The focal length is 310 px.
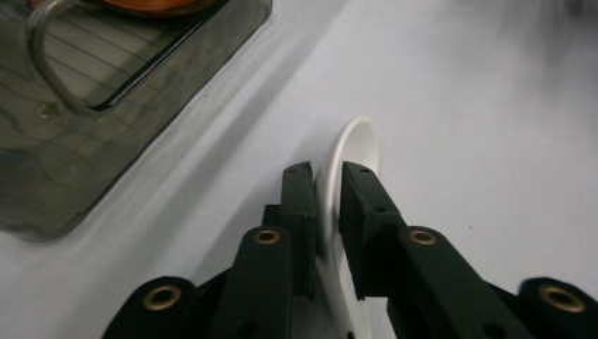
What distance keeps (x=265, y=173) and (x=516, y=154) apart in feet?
0.394

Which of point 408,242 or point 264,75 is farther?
point 264,75

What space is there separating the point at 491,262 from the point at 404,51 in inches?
4.52

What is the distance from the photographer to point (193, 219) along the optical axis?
0.359ft

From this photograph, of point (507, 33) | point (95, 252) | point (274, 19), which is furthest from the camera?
point (507, 33)

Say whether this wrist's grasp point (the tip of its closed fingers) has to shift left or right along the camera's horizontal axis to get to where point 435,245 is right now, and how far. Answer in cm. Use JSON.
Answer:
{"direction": "right", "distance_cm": 1.9}

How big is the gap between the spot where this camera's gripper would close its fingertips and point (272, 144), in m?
0.031

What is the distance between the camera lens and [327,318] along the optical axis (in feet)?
0.287

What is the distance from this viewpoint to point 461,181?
134 millimetres

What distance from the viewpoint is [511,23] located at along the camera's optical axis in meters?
0.197

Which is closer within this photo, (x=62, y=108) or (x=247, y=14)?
(x=62, y=108)

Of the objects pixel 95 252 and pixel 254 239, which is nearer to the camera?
pixel 254 239

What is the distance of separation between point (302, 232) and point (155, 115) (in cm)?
7.6

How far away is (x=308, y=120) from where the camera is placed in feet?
0.451

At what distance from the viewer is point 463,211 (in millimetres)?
127

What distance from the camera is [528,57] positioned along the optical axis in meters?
0.183

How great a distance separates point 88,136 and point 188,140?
0.039 meters

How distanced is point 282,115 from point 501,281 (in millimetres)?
109

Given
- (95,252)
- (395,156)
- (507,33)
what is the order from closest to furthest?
(95,252) → (395,156) → (507,33)

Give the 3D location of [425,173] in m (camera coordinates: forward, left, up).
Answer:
(0.133, -0.055, -0.002)

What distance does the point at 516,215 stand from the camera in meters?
0.130

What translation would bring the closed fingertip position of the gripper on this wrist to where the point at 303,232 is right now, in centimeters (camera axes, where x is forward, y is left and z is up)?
(-4.0, 0.8, -0.8)

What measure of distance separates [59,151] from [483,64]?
201 mm

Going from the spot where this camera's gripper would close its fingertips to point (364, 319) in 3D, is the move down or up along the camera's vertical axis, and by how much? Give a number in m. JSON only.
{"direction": "down", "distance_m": 0.035}

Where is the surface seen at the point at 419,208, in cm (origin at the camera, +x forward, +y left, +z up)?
(12.5, -4.9, -1.6)

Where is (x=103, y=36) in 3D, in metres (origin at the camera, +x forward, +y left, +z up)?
(0.141, 0.091, 0.062)

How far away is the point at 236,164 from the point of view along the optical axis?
122mm
